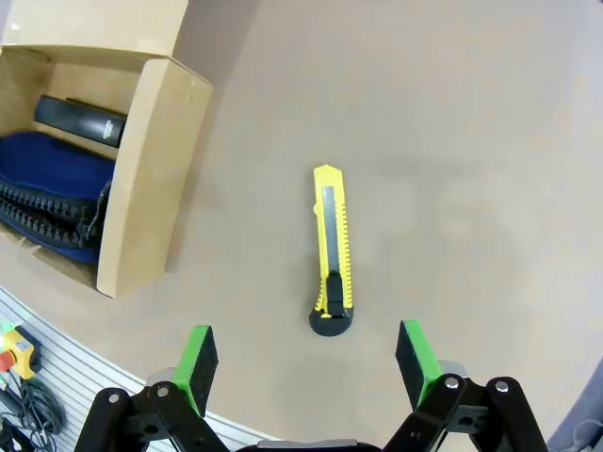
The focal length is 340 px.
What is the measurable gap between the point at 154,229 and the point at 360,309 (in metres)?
0.19

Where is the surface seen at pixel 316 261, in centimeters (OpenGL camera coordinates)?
(1.3, -2.5, -29.9)

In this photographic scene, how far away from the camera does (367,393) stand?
0.31m

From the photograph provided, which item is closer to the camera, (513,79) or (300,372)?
(513,79)

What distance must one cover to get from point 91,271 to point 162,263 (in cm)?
7.3

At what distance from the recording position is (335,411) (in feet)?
1.05

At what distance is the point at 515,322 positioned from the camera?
27.3cm

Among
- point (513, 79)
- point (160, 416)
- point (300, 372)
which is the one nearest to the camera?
point (160, 416)

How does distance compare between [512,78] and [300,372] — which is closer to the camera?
[512,78]

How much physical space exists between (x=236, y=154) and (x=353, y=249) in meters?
0.13

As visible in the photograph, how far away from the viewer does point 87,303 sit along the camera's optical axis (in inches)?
14.22

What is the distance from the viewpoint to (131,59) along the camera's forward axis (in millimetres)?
243

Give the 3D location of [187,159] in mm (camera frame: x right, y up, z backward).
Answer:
(-104, 68, -298)

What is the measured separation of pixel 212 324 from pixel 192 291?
39 millimetres

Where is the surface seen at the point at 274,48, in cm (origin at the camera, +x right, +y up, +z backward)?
(-2.4, 16.7, -27.6)

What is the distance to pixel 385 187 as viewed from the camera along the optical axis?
27.9 cm

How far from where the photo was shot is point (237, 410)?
34.0 cm

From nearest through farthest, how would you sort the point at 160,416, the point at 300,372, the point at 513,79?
the point at 160,416 → the point at 513,79 → the point at 300,372

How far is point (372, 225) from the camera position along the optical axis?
0.937 ft

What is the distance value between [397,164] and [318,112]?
0.08m

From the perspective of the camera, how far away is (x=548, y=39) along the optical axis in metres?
0.23

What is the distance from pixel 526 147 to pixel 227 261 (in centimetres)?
29.4

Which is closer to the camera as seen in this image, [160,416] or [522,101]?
[160,416]
